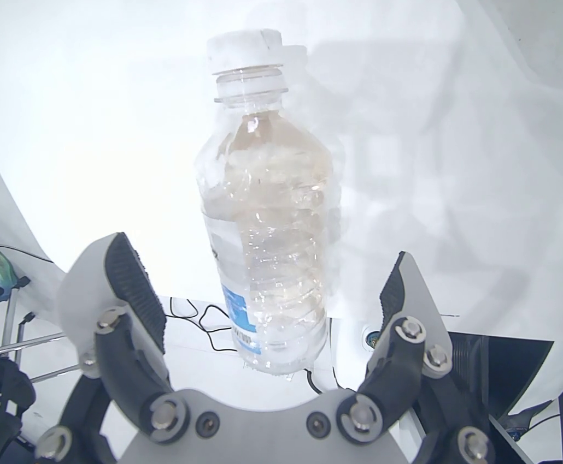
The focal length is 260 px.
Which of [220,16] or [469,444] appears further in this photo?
[220,16]

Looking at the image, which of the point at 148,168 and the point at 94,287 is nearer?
the point at 94,287

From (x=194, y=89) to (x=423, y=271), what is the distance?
18.7cm

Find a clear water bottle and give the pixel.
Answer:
(264, 213)

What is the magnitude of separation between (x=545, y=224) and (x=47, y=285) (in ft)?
6.261

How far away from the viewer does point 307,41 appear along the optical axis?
0.127 m

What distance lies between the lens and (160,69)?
143 millimetres

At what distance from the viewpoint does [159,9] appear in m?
0.127

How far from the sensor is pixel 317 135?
148mm

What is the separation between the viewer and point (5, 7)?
0.133 meters

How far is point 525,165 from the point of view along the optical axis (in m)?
0.139

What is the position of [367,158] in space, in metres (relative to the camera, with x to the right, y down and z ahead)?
(0.048, -0.042, 0.151)

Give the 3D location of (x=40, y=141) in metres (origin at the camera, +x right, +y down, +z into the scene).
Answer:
(-0.182, -0.069, 0.179)

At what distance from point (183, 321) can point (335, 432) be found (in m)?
1.354

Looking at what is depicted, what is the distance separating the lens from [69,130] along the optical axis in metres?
0.171

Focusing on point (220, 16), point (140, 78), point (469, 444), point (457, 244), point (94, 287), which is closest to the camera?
point (469, 444)

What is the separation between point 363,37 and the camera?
0.123 m

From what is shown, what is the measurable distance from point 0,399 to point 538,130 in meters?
1.737
